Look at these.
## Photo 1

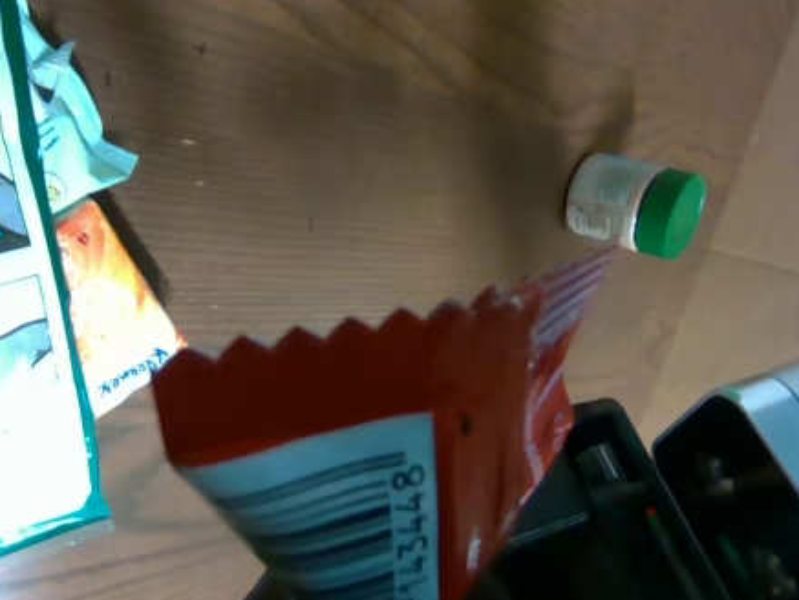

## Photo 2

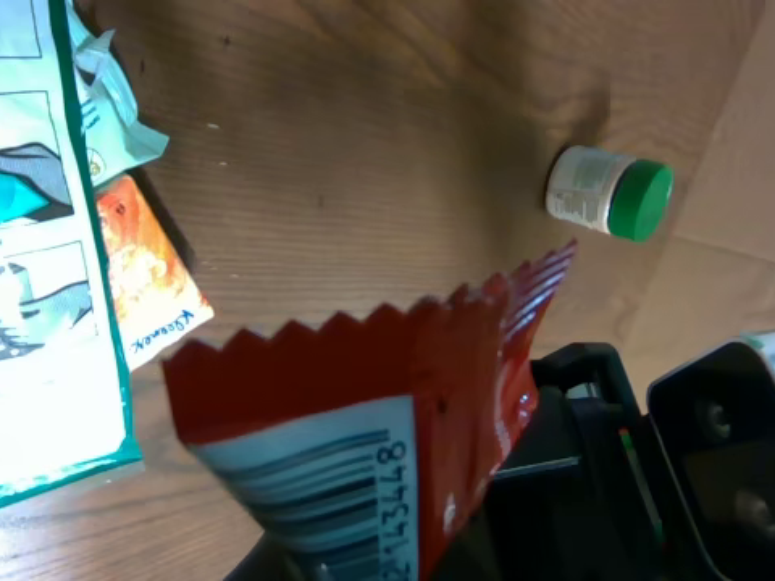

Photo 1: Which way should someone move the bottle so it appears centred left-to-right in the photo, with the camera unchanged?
Left.

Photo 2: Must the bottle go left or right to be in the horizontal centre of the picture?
Left.

